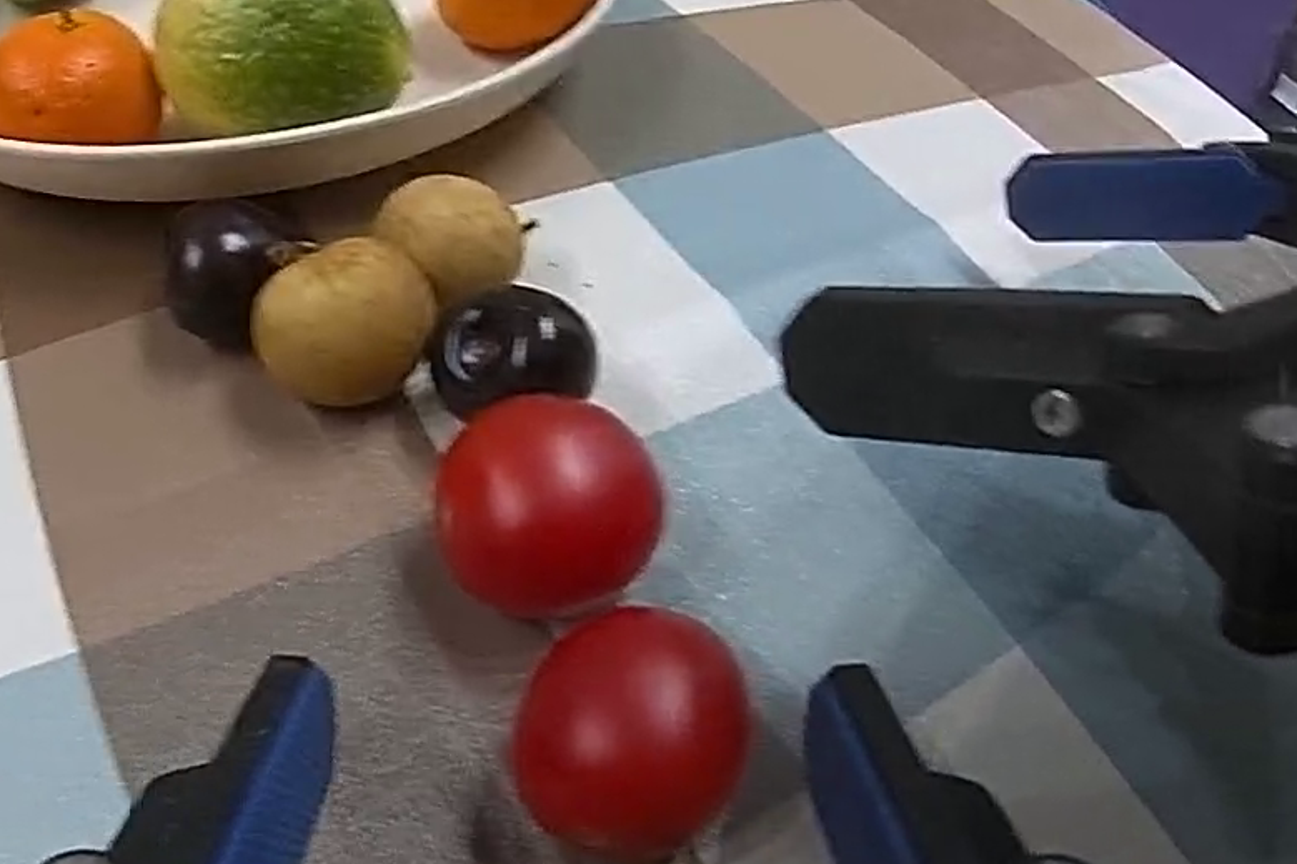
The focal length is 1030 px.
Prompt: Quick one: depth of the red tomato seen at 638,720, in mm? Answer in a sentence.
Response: I'd say 123mm.

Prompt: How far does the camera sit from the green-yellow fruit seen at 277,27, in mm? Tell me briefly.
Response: Somewhere near 196mm.

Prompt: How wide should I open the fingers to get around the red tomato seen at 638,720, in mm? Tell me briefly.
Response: About 30mm.

